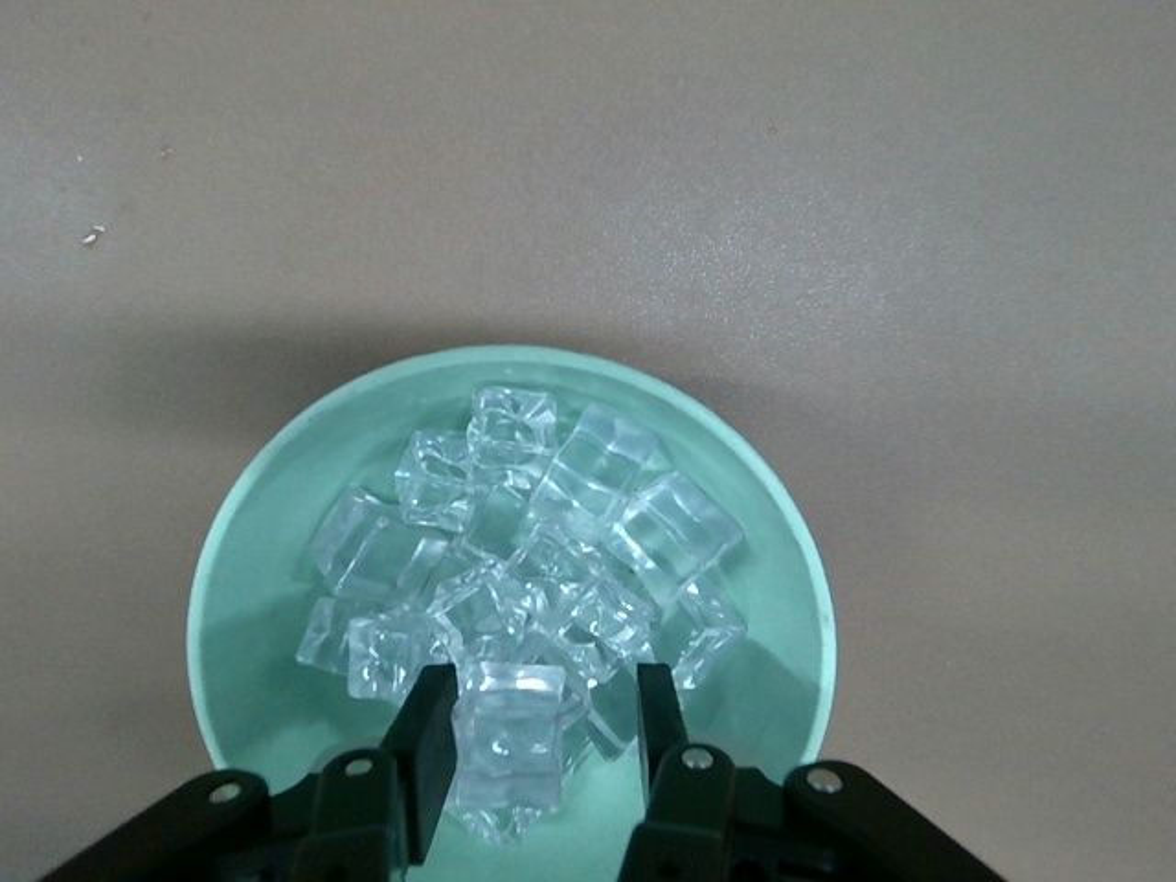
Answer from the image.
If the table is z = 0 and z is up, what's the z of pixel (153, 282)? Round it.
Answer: 0 cm
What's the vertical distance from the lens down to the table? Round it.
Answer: 19 cm
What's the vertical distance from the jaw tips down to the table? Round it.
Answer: 4 cm
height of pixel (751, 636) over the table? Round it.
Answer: 3 cm
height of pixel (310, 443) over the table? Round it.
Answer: 4 cm
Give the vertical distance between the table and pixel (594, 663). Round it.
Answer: 3 cm
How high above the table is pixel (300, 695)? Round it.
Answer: 3 cm
